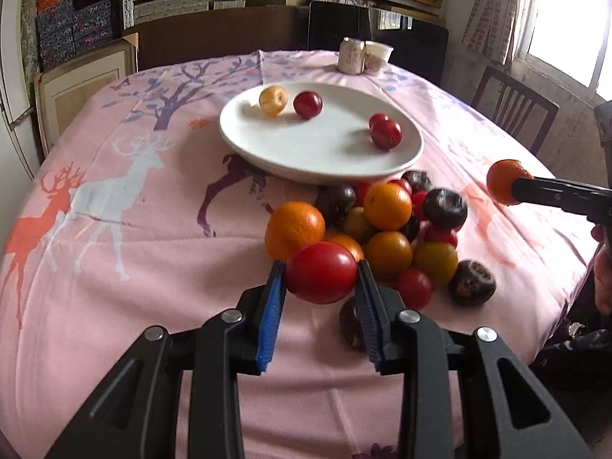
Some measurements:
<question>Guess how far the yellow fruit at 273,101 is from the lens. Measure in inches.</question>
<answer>roughly 13.2 in</answer>
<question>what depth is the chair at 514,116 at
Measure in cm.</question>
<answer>roughly 77.9 cm</answer>
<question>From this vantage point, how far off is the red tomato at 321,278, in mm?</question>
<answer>roughly 105 mm</answer>
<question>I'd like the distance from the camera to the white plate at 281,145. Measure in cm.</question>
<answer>roughly 30.2 cm</answer>
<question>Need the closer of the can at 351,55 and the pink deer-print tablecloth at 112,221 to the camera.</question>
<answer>the pink deer-print tablecloth</answer>
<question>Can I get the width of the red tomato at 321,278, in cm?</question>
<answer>roughly 3.1 cm</answer>
